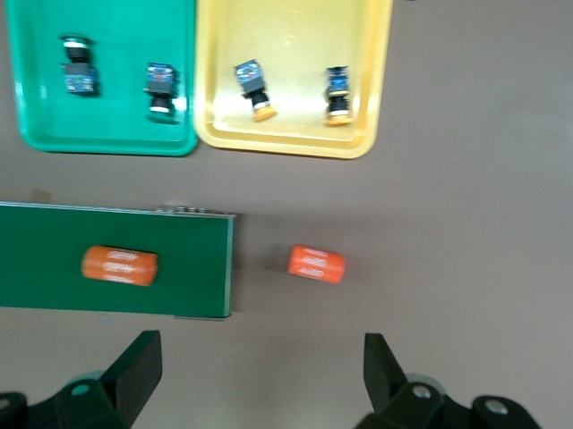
Question: State whether the orange cylinder near <110, 264> appears left or right of the gripper. Tell me briefly.
Answer: Left, as far as I can tell.

Question: How far does the hand have to reach forward to get level with the orange cylinder near <110, 264>, in inches? Tell me briefly.
Answer: 12.1 inches or so.

